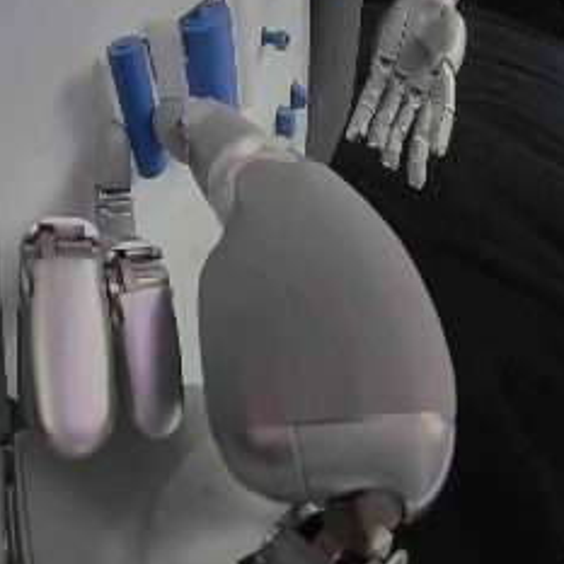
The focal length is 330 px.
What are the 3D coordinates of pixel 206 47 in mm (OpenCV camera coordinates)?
(-31, -85, 129)

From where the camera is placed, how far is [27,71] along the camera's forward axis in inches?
3.10

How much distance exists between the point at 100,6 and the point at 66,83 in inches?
1.21

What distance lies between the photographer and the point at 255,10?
19.9 cm

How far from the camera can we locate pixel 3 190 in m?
0.086

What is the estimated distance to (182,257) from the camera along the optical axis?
0.226 meters

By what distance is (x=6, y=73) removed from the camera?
0.234ft

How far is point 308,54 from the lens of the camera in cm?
33.7

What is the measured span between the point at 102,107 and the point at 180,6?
0.064 metres

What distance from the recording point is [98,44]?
0.102 meters

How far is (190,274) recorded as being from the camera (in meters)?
0.242

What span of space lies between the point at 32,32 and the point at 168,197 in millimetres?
119

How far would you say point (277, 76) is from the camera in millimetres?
273

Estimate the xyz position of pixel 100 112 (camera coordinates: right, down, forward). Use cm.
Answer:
(-7.8, -5.9, 11.8)

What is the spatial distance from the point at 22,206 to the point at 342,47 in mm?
558

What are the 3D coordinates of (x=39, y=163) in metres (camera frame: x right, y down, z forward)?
(-0.093, -0.035, 0.098)

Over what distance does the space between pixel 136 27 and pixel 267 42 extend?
12.8 centimetres

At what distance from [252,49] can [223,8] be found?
0.276 ft
